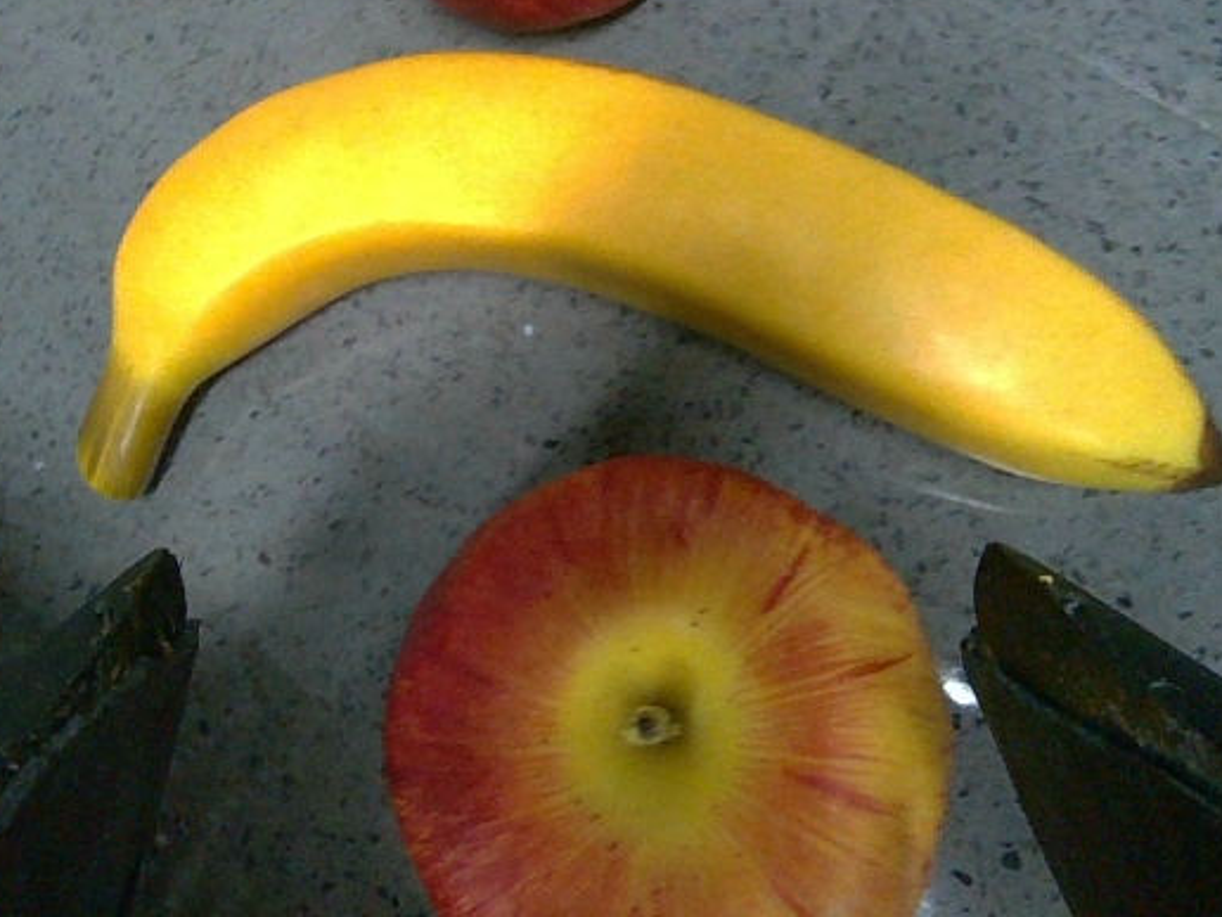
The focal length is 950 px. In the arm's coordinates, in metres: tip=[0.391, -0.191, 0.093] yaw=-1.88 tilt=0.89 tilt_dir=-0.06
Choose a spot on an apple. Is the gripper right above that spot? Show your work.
Apple: pixel (666, 716)
Where the gripper would land: (571, 570)
Offset right in the image ≈ 0.010 m
Offset up in the image ≈ -0.016 m
Image right, in the arm's axes = (cos(yaw), sin(yaw)) = (cos(-1.88), sin(-1.88)) = (-0.304, -0.953)
Image up, in the arm's axes = (-sin(yaw), cos(yaw)) = (0.953, -0.304)
Move = offset right × image right + offset up × image up = 0.010 × (-0.304, -0.953) + (-0.016) × (0.953, -0.304) = (-0.018, -0.005) m
Goal = tip + move = (0.391, -0.191) + (-0.018, -0.005) = (0.373, -0.196) m
Length of the move = √((-0.018)² + (-0.005)²) = 0.019 m
Lined up (within 0.02 m)? 0.019 < 0.02, so yes
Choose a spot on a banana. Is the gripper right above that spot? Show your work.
Banana: pixel (666, 242)
Where the gripper would land: (571, 570)
Offset right in the image ≈ 0.011 m
Offset up in the image ≈ 0.054 m
Image right, in the arm's axes = (cos(yaw), sin(yaw)) = (cos(-1.88), sin(-1.88)) = (-0.304, -0.953)
Image up, in the arm's axes = (-sin(yaw), cos(yaw)) = (0.953, -0.304)
Move = offset right × image right + offset up × image up = 0.011 × (-0.304, -0.953) + 0.054 × (0.953, -0.304) = (0.048, -0.027) m
Goal = tip + move = (0.391, -0.191) + (0.048, -0.027) = (0.439, -0.218) m
Length of the move = √(0.048² + (-0.027)²) = 0.055 m
Lined up (within 0.02 m)? 0.055 ≥ 0.02, so no
